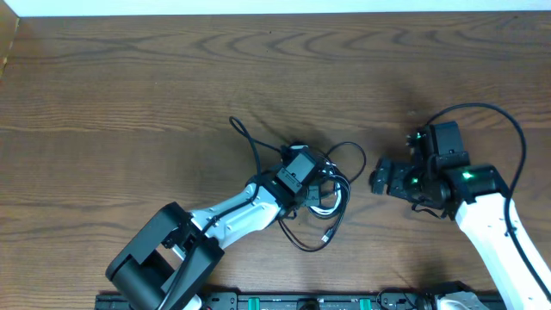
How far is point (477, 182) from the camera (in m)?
0.53
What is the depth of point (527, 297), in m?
0.43
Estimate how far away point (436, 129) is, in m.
0.59
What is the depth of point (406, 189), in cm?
70.1
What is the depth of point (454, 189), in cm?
53.3
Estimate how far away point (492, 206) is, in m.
0.51
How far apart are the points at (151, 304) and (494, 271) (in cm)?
41.4
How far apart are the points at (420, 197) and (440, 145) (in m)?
0.12
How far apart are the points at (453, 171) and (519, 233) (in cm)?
11.2
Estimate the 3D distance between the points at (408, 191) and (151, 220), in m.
0.45
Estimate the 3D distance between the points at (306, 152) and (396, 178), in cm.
17.2
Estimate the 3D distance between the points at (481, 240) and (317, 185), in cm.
35.0
